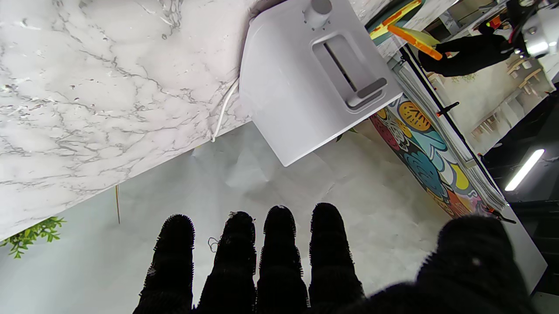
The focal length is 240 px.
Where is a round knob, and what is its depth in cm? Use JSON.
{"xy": [319, 16], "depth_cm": 24.4}
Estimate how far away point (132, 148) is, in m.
0.413
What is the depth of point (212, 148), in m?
0.980
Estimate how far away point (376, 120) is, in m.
1.216
